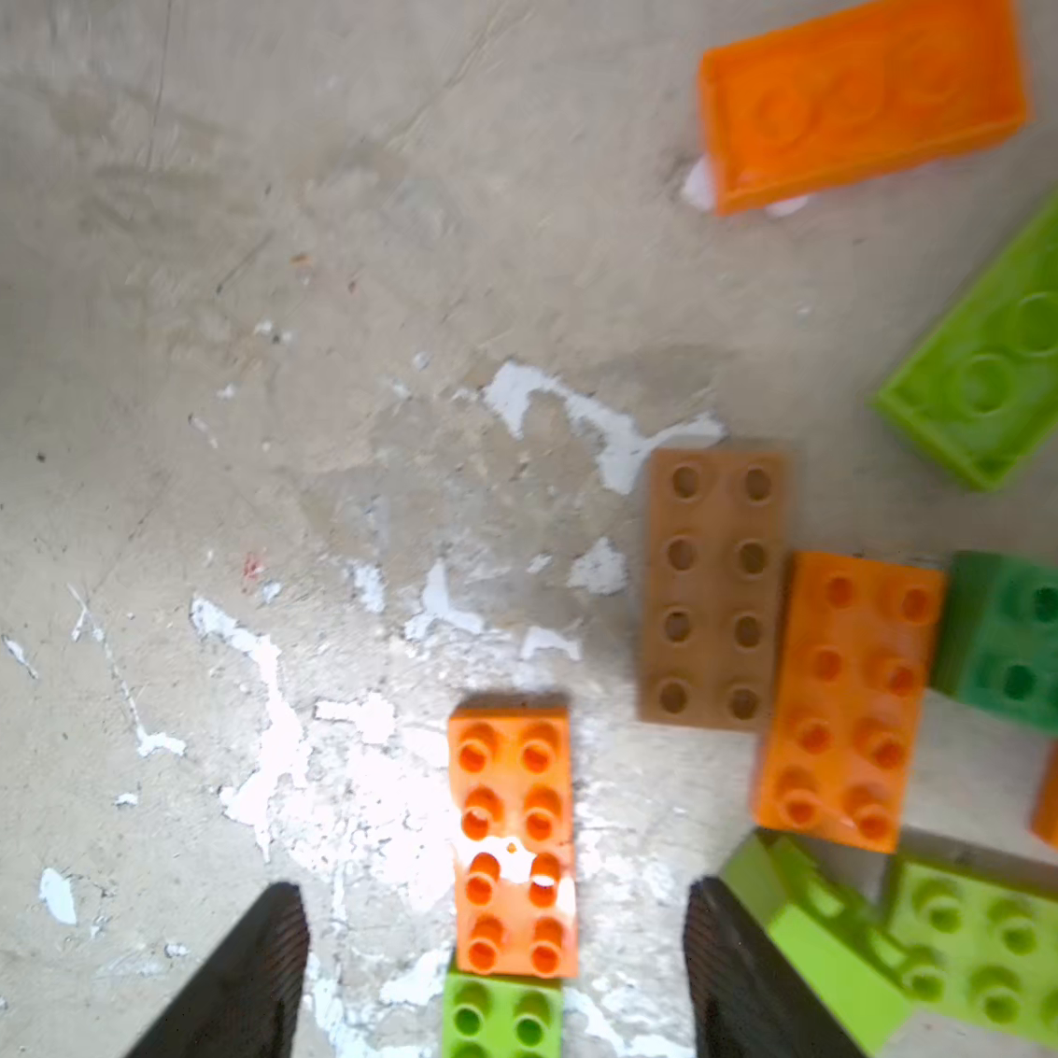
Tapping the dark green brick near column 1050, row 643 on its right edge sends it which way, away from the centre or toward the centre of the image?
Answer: toward the centre
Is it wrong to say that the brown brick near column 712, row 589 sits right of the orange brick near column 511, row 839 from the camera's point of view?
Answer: no
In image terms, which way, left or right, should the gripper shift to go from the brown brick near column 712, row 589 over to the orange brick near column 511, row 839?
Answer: left
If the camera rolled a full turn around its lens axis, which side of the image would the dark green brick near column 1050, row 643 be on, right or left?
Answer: right
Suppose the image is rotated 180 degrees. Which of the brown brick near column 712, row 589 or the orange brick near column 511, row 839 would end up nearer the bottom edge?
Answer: the brown brick
